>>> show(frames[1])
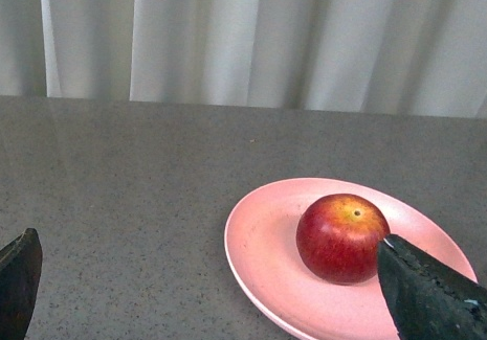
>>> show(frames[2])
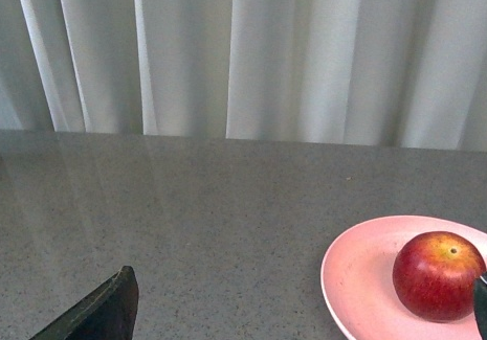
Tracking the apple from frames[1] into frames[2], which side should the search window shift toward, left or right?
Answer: Right
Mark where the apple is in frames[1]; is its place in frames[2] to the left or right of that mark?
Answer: Right
